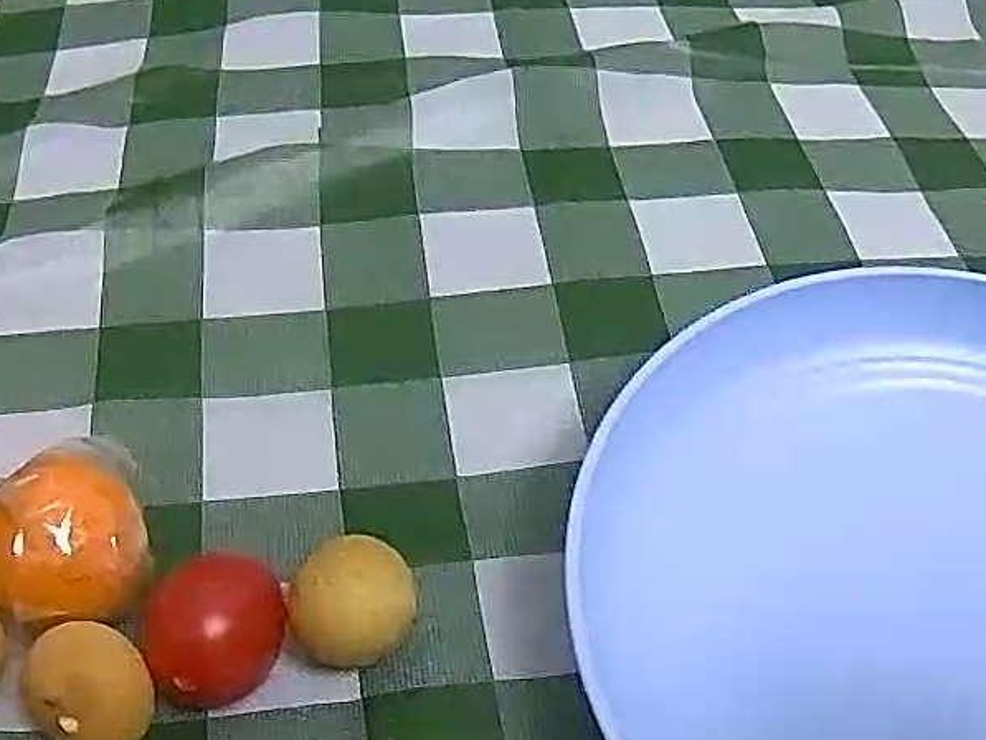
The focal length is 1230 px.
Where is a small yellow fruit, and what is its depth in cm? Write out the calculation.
Location: (352, 600)
Opposite edges: (352, 534), (352, 671)
Size in the image = 671 - 534 = 137 px
True size ≈ 2.8 cm
Depth = focal length * true size / size in the image = 1230 * 2.8 / 137 = 25.1 cm
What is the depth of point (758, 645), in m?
0.26
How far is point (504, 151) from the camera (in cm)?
35.7
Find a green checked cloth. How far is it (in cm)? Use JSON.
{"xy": [476, 195], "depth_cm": 34.5}
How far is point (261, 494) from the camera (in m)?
0.28
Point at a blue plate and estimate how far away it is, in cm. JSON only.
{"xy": [889, 559], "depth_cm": 27.8}
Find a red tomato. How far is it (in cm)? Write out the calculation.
Location: (212, 625)
Opposite edges: (182, 562), (248, 695)
Size in the image = sqrt((248 - 182)^2 + (695 - 562)^2) = 148 px
True size ≈ 3.0 cm
Depth = focal length * true size / size in the image = 1230 * 3.0 / 148 = 24.9 cm
